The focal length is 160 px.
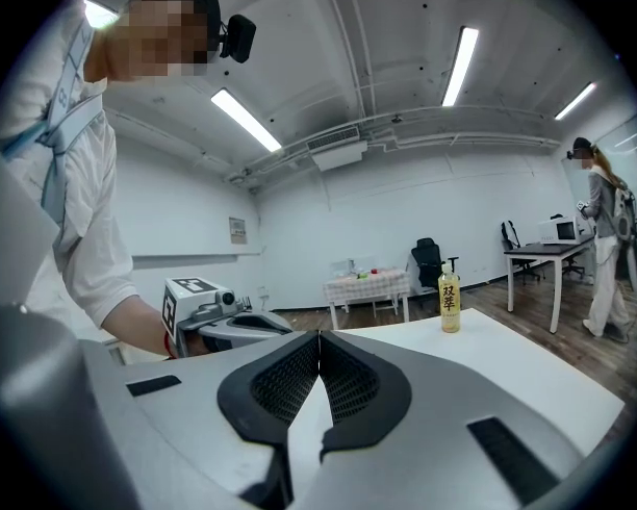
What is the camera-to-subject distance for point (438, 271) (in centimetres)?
206.1

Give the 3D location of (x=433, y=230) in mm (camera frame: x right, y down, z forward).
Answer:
(2073, -437, 2446)

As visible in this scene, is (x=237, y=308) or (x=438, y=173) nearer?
(x=237, y=308)

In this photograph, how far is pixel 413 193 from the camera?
2539 millimetres

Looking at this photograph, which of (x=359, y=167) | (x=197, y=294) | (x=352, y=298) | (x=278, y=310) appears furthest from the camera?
(x=278, y=310)

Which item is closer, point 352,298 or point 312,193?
point 352,298

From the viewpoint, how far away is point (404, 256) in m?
2.636

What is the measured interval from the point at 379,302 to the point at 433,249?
1355mm

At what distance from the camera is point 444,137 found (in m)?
1.909

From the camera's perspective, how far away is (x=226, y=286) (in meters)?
2.563

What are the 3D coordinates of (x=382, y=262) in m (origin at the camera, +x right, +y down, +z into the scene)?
(1.175, 0.146, 2.766)

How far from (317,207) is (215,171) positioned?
6.990 feet

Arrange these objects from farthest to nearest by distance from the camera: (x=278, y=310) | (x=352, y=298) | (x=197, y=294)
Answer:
(x=278, y=310) → (x=352, y=298) → (x=197, y=294)

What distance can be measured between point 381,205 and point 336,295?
1911mm

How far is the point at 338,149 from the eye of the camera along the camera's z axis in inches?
89.97

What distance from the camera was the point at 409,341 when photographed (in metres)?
0.413

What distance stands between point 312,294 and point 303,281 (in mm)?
326

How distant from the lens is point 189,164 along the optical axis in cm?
196.1

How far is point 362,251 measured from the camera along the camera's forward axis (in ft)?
9.434

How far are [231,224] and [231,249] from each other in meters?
0.492

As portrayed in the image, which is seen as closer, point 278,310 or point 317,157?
point 317,157

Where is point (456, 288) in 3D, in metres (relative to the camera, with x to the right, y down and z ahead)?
(0.402, 0.100, 0.367)

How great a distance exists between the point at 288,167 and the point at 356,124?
1.726 metres
